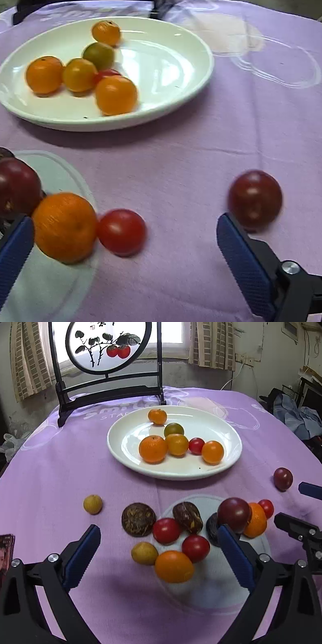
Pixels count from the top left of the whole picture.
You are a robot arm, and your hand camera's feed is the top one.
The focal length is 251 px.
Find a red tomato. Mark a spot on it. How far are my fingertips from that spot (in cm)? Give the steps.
Where the fingertips would meet: at (128, 217), depth ~ 12.9 cm
Red tomato: at (120, 232), depth ~ 14.3 cm
Forward = object depth - fingertip depth = 14.3 - 12.9 = 1.4 cm
Right of the fingertips ~ -0.4 cm
Down from the fingertips ~ 1.4 cm
Straight-line distance = sqrt(forward**2 + right**2 + down**2) = sqrt(1.4**2 + (-0.4)**2 + 1.4**2) = 2.0 cm
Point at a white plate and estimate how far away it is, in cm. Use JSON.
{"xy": [166, 49], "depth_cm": 32.0}
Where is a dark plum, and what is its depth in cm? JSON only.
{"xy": [12, 184], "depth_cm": 13.5}
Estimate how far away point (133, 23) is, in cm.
35.2
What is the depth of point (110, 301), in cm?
13.5
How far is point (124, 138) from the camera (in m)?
0.23
